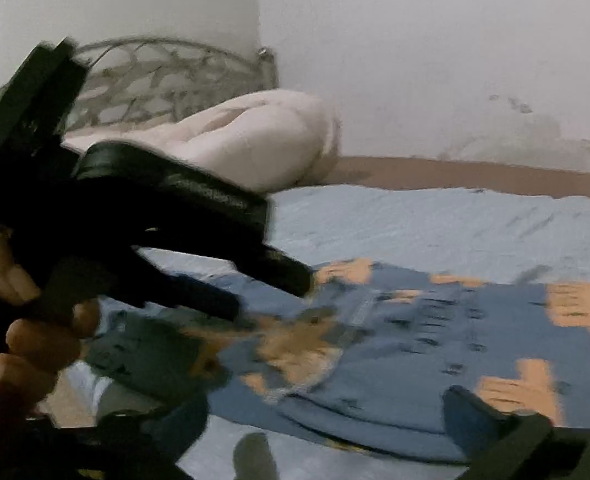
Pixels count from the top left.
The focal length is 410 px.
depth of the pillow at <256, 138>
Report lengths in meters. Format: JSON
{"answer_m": 0.821}
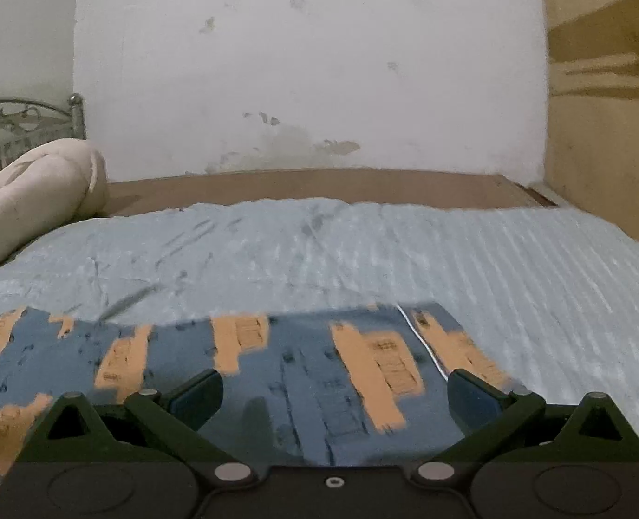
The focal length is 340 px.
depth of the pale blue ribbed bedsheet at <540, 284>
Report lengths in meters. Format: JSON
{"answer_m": 0.283}
